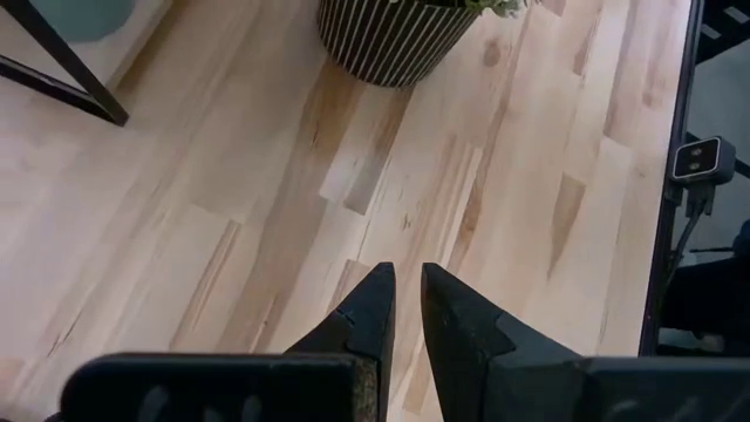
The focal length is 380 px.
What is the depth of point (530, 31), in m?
0.432
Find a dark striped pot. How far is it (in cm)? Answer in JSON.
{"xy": [389, 39], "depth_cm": 29.3}
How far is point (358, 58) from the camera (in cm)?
32.9
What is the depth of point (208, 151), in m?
0.309
